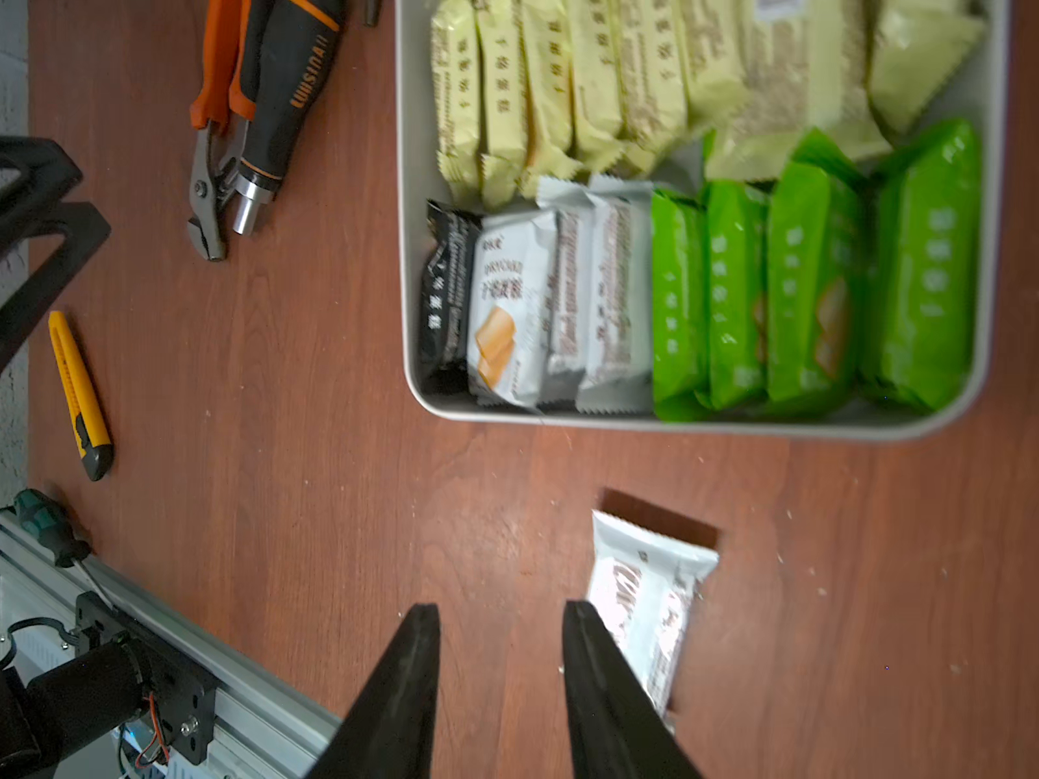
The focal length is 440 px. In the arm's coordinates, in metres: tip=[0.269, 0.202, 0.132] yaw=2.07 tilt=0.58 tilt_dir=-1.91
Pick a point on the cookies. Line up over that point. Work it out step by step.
Cookies: pixel (677, 282)
Where the gripper would land: (616, 489)
Offset right in the picture ≈ 0.028 m
Offset up in the picture ≈ 0.083 m
Picture right, in the arm's axes = (cos(yaw), sin(yaw)) = (cos(2.07), sin(2.07)) = (-0.479, 0.878)
Picture up, in the arm's axes = (-sin(yaw), cos(yaw)) = (-0.878, -0.479)
Move = offset right · picture right + offset up · picture up = 0.028 · (-0.479, 0.878) + 0.083 · (-0.878, -0.479) = (-0.086, -0.015) m
New position = tip + move = (0.269, 0.202) + (-0.086, -0.015) = (0.183, 0.187) m
Length of the move = √((-0.086)² + (-0.015)²) = 0.087 m
Lined up before the move (within 0.02 m)? 0.087 ≥ 0.02, so no
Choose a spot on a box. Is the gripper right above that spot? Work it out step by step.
Box: pixel (404, 201)
Where the gripper would land: (616, 489)
Offset right in the picture ≈ -0.085 m
Offset up in the picture ≈ 0.122 m
Picture right, in the arm's axes = (cos(yaw), sin(yaw)) = (cos(2.07), sin(2.07)) = (-0.479, 0.878)
Picture up, in the arm's axes = (-sin(yaw), cos(yaw)) = (-0.878, -0.479)
Move = offset right · picture right + offset up · picture up = -0.085 · (-0.479, 0.878) + 0.122 · (-0.878, -0.479) = (-0.066, -0.133) m
New position = tip + move = (0.269, 0.202) + (-0.066, -0.133) = (0.203, 0.069) m
Length of the move = √((-0.066)² + (-0.133)²) = 0.148 m
Lined up (within 0.02 m)? 0.148 ≥ 0.02, so no
